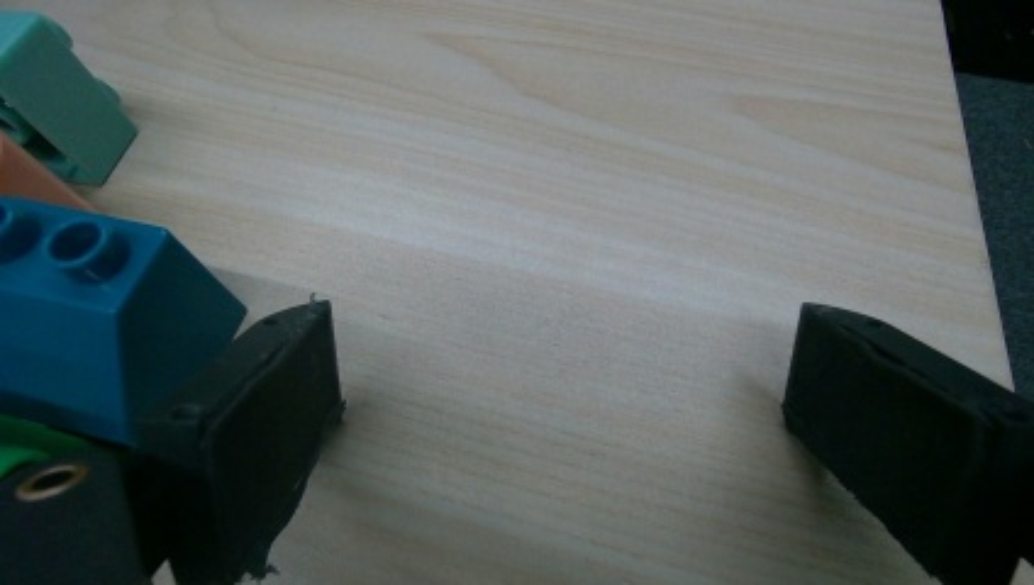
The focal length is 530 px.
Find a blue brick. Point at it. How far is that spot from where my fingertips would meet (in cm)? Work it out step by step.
Where the fingertips would meet: at (557, 323), depth: about 11.2 cm
Blue brick: at (120, 315), depth: about 7.9 cm
Ahead = object depth - fingertip depth = 7.9 - 11.2 = -3.3 cm
Right of the fingertips: about -6.8 cm
Down from the fingertips: about -0.3 cm
Total distance = sqrt(ahead^2 + right^2 + down^2) = sqrt((-3.3)^2 + (-6.8)^2 + (-0.3)^2) = 7.6 cm
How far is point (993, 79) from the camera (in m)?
1.041
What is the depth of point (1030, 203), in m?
0.897
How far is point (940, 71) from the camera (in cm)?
14.4
